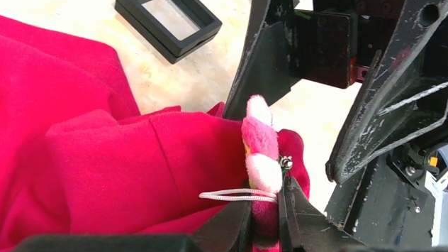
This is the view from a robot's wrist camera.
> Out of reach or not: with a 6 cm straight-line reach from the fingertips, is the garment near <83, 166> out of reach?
Yes
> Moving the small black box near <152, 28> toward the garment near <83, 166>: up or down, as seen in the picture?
down
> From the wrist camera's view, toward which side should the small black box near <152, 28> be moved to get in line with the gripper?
right
